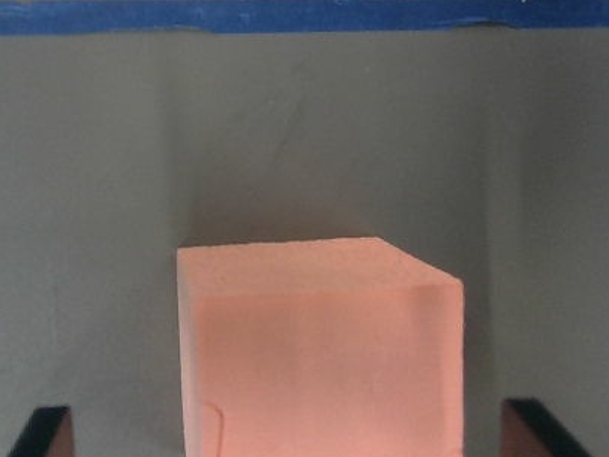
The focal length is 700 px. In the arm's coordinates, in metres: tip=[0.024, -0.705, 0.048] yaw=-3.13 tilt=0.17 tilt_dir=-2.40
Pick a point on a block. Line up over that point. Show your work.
Block: at (322, 345)
Spot straight below the gripper: (281, 418)
Offset right in the image ≈ 0.006 m
Offset up in the image ≈ 0.020 m
Image right, in the arm's axes = (cos(yaw), sin(yaw)) = (cos(-3.13), sin(-3.13)) = (-1.000, -0.012)
Image up, in the arm's axes = (-sin(yaw), cos(yaw)) = (0.012, -1.000)
Move = offset right * image right + offset up * image up = 0.006 * (-1.000, -0.012) + 0.020 * (0.012, -1.000) = (-0.006, -0.020) m
Target = tip + move = (0.024, -0.705) + (-0.006, -0.020) = (0.018, -0.725) m
Distance to move = sqrt((-0.006)^2 + (-0.020)^2) = 0.021 m
Lined up before the move (within 0.02 m)? 0.021 >= 0.02, so no
